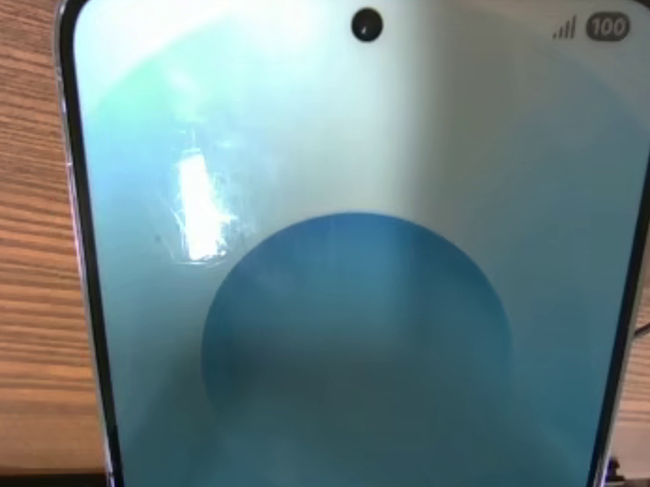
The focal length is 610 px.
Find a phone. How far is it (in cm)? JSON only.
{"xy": [364, 158], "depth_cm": 6.9}
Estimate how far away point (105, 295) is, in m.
0.076
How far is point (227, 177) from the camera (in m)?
0.070
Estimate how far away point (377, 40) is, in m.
0.066
